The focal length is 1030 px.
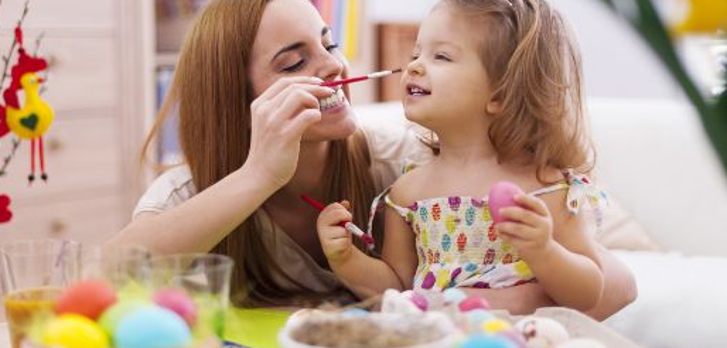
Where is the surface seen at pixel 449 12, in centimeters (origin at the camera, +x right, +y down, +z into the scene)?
(13, -25, 159)

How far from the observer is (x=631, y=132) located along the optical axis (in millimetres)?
2744

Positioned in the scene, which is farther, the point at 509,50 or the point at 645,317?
the point at 645,317

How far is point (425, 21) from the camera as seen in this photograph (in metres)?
1.63

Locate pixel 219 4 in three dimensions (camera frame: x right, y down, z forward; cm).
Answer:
(-25, -30, 180)

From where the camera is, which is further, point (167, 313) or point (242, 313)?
point (242, 313)

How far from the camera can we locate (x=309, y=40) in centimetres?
176

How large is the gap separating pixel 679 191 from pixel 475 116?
1.26 metres

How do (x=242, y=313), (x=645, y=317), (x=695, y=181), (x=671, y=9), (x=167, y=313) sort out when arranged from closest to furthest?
(x=671, y=9)
(x=167, y=313)
(x=242, y=313)
(x=645, y=317)
(x=695, y=181)

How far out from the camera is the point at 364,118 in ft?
8.70

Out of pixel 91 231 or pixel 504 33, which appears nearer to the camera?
pixel 504 33

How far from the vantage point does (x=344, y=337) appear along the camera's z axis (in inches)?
35.8

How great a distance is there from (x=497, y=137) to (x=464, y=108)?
72 mm

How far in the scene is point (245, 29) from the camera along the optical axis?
177 centimetres

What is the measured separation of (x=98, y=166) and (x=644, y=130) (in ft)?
5.38

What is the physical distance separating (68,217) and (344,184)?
1.54 m

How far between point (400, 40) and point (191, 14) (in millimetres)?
1061

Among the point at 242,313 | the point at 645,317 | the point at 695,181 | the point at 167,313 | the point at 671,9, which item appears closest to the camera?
the point at 671,9

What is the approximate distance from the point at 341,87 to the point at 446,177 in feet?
0.90

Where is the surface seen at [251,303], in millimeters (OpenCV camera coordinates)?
(-172, 198, 1579)

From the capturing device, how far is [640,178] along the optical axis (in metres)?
2.71

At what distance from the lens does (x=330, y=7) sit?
14.1 ft

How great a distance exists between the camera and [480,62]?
5.20ft
